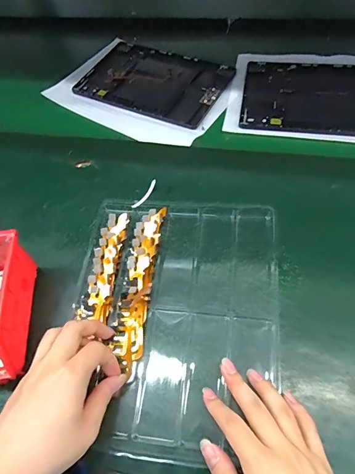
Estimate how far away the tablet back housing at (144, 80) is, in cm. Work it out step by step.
Edge pixels: (73, 90), (234, 68)
True size ~ 27.4 cm
Size in pixels = sqrt((234 - 73)**2 + (90 - 68)**2) = 162 px
Focal length ~ 350 px
Depth = focal length * true size / size in pixels = 350 * 27.4 / 162 = 59.2 cm
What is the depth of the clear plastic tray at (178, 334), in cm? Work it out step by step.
Edge pixels: (177, 204), (177, 465)
True size ~ 28.0 cm
Size in pixels = 465 - 204 = 261 px
Depth = focal length * true size / size in pixels = 350 * 28.0 / 261 = 37.5 cm
